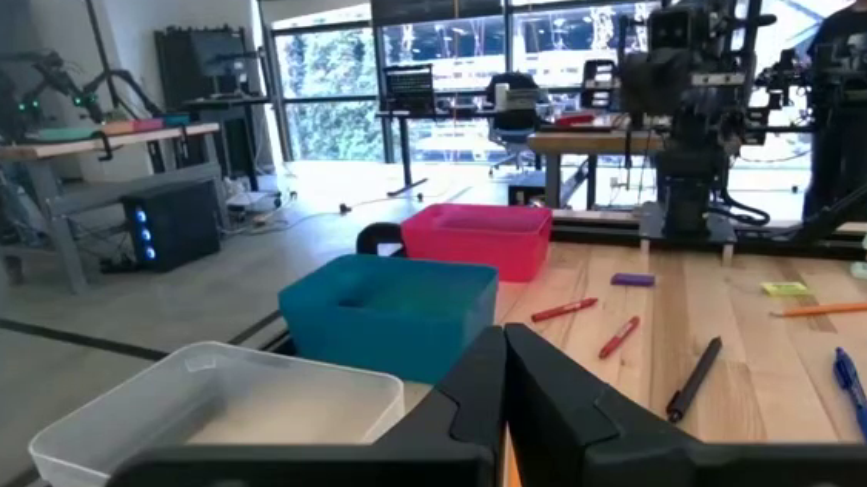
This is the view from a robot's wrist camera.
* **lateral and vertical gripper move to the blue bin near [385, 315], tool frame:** Left 6.8 centimetres; down 12.7 centimetres
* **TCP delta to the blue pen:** Right 30.6 centimetres; down 16.7 centimetres; forward 25.2 centimetres
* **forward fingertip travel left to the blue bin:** 27.2 centimetres
